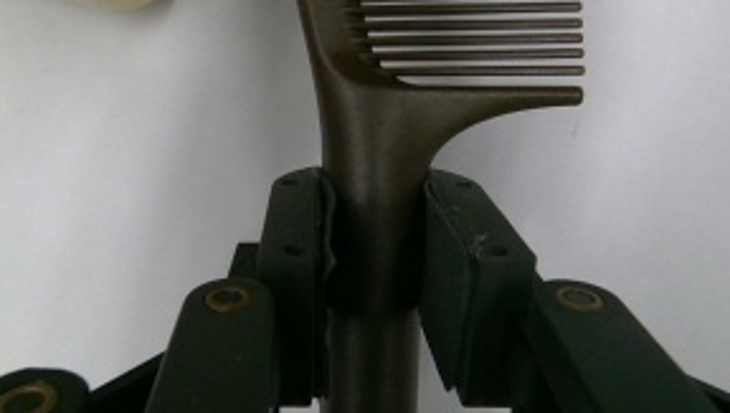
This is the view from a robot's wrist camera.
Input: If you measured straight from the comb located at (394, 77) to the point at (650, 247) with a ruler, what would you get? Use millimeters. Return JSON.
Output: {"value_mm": 80}
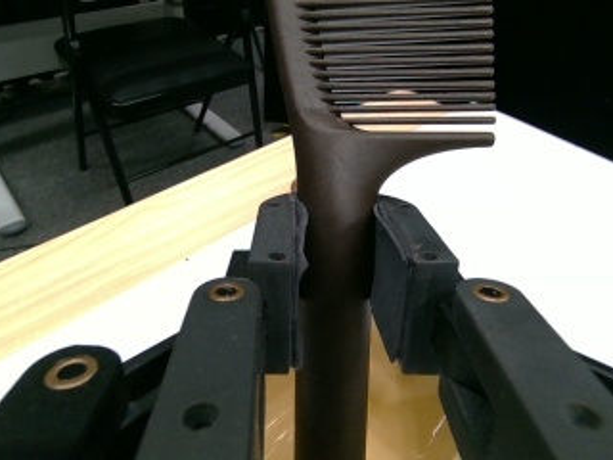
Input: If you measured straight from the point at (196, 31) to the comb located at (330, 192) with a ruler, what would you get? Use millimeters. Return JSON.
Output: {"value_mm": 1253}
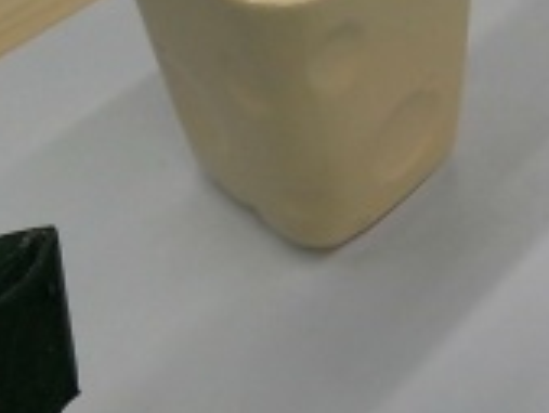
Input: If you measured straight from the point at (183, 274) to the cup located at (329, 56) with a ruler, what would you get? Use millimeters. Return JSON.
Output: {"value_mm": 107}
